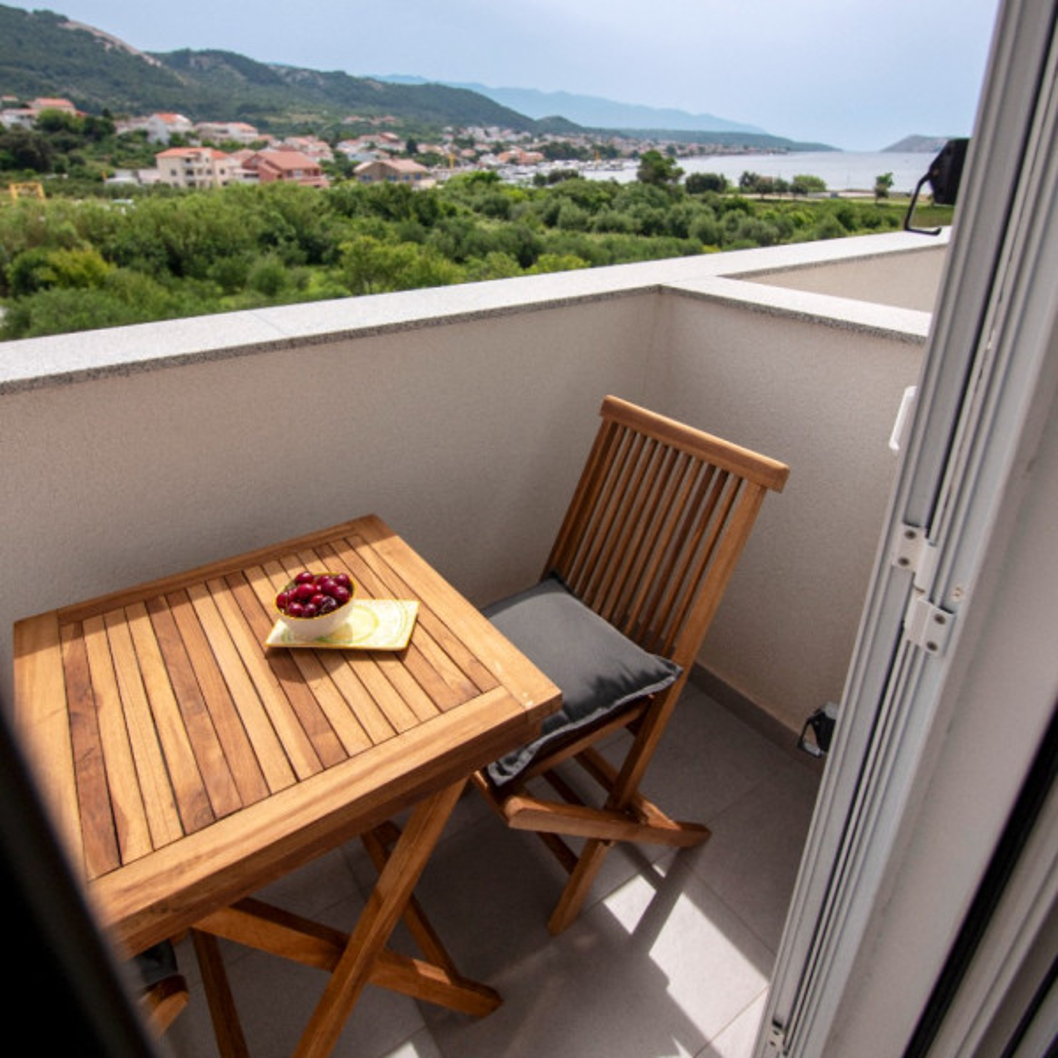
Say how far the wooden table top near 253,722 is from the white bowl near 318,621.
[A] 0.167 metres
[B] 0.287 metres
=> A
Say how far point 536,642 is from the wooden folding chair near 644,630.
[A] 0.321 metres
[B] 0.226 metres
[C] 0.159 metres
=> B
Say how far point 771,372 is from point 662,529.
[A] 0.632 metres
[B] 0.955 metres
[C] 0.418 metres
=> C
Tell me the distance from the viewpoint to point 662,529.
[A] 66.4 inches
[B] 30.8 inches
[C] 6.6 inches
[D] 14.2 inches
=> A
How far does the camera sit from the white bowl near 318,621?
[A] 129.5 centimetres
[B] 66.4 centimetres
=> A
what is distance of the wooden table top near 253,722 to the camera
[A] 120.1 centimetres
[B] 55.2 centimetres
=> A
